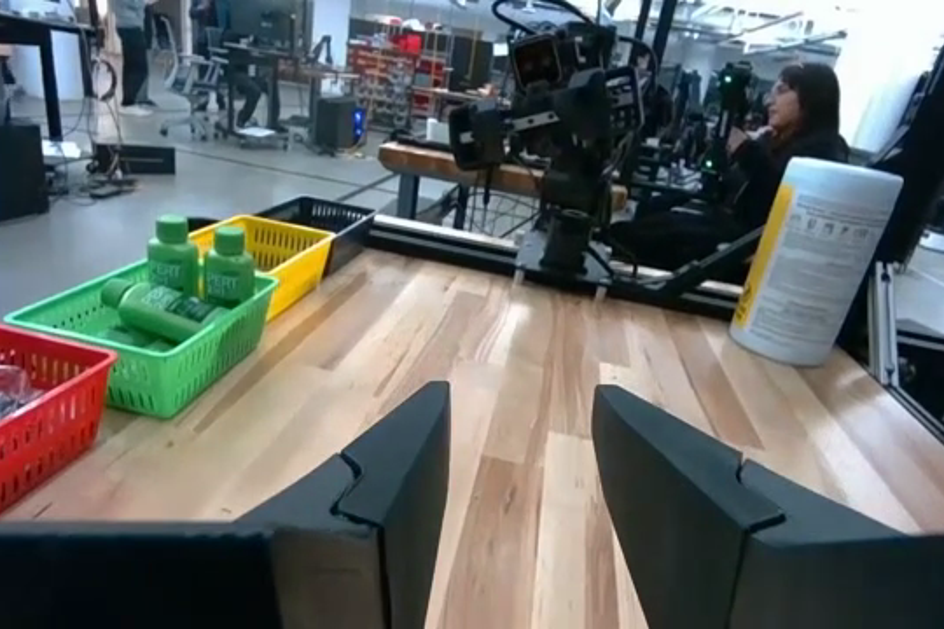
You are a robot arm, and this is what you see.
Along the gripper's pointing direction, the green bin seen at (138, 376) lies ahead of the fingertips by 22 cm.
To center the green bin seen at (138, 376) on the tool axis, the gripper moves 22 cm to the left and 10 cm down.
